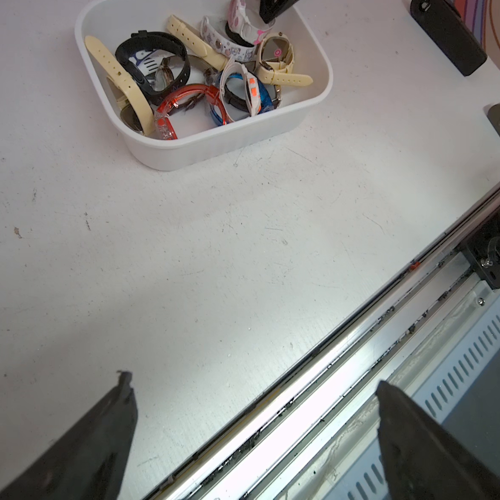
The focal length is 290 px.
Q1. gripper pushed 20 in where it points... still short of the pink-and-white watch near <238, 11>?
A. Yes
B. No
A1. B. No

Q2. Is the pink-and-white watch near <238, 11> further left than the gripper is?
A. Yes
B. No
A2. A. Yes

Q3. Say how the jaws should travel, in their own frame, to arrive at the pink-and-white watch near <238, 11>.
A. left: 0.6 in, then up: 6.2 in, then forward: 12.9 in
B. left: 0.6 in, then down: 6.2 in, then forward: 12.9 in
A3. A. left: 0.6 in, then up: 6.2 in, then forward: 12.9 in

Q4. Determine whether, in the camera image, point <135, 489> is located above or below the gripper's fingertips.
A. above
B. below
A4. B. below

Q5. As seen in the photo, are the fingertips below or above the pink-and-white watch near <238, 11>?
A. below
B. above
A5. A. below

